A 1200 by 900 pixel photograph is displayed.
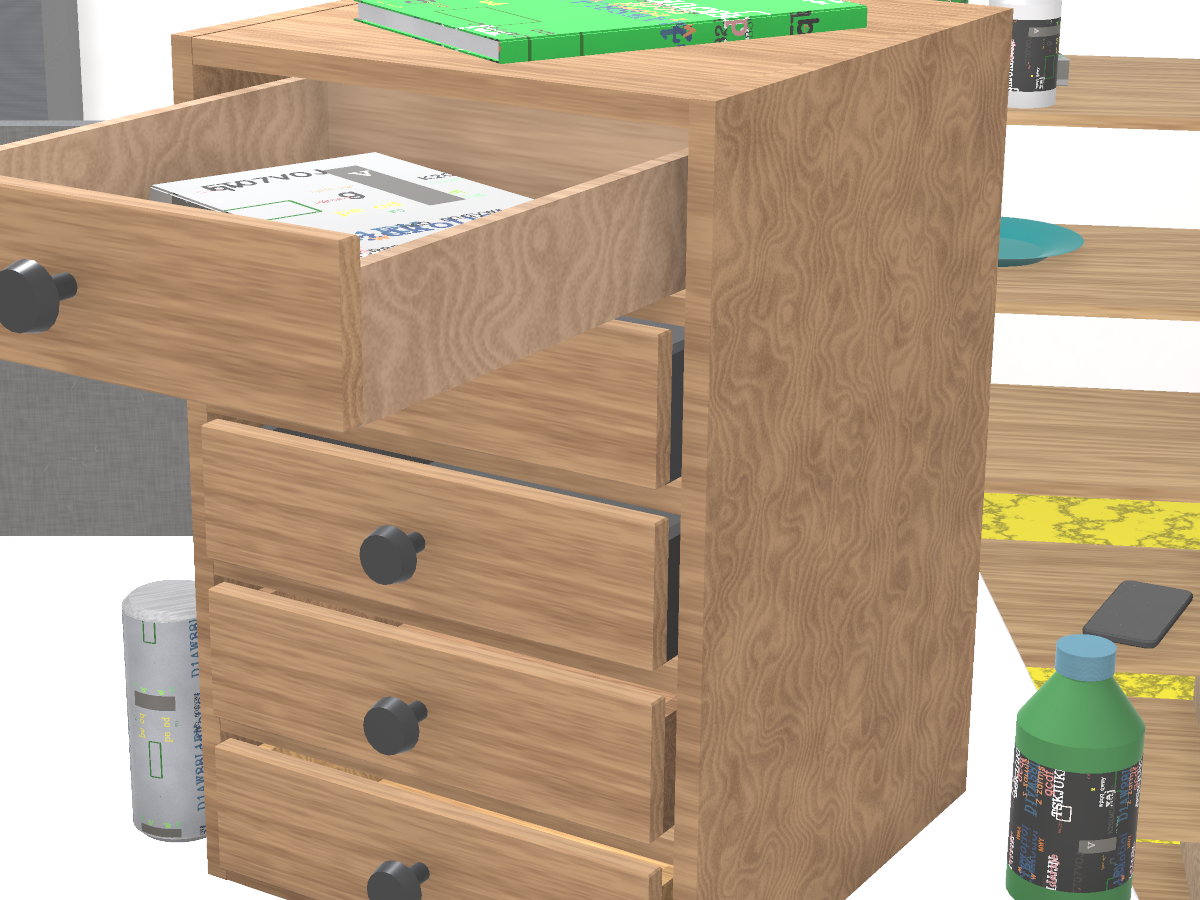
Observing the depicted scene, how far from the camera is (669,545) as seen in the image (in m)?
1.122

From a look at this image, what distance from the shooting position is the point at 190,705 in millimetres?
1336

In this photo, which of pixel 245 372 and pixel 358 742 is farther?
pixel 358 742

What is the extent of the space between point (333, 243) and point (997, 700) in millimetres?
786

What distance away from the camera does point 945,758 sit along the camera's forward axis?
4.578 feet

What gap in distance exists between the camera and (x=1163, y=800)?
2522 mm

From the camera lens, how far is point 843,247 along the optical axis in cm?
117.1

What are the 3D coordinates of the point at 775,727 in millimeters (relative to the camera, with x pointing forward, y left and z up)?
(1201, -83, -131)

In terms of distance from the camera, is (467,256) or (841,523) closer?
(467,256)

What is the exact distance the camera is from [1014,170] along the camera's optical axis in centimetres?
423.2

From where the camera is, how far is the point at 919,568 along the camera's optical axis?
4.318 ft

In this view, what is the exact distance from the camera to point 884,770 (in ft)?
4.344

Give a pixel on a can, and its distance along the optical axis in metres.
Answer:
[164, 710], 1.334 metres

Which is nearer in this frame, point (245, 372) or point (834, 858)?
point (245, 372)

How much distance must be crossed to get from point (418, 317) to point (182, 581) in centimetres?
47.7

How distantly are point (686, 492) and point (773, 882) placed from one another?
0.767 ft

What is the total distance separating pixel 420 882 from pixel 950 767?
335 mm

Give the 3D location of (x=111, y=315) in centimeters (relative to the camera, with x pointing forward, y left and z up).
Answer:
(94.0, 18.1, 5.0)
